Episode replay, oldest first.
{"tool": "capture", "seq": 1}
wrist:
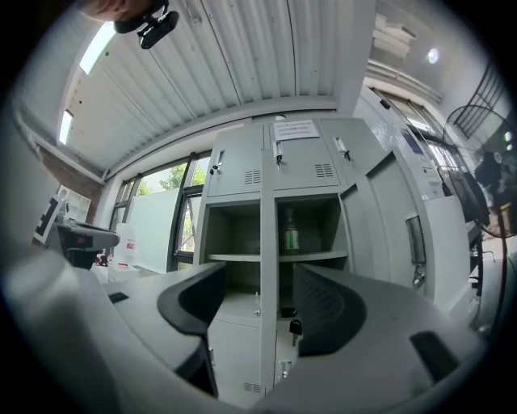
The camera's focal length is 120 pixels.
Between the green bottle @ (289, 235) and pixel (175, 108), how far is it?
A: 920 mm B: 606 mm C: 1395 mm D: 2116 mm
D
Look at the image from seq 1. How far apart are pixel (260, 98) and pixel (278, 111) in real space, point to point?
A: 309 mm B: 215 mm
A
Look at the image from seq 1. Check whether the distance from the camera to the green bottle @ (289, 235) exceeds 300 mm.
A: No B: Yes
B
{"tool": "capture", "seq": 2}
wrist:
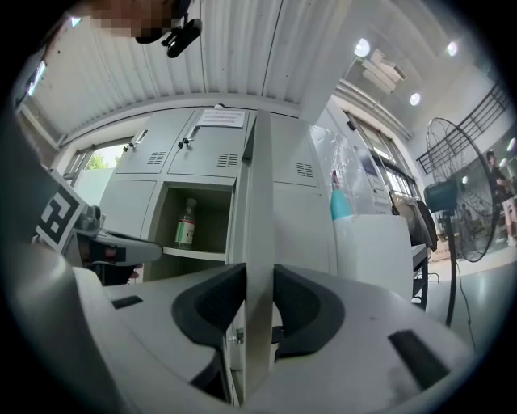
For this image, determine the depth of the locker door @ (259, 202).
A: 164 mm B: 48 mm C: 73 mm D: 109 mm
D
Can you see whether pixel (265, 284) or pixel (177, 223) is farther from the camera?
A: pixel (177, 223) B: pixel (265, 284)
A
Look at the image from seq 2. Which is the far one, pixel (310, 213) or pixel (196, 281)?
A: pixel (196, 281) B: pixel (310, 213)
B
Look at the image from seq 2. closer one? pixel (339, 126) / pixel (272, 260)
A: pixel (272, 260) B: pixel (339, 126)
A
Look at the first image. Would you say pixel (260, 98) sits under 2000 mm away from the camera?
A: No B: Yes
B
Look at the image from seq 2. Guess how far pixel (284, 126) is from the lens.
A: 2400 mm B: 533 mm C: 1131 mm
B
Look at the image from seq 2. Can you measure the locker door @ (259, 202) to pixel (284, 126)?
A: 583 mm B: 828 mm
A
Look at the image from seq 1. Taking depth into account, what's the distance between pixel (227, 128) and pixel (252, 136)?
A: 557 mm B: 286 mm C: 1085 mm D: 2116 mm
C
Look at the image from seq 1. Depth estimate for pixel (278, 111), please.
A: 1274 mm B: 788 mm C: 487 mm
A
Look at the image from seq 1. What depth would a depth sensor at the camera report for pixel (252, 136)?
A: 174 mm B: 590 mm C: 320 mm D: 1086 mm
B
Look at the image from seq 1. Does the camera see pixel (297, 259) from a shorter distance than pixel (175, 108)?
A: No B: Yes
B
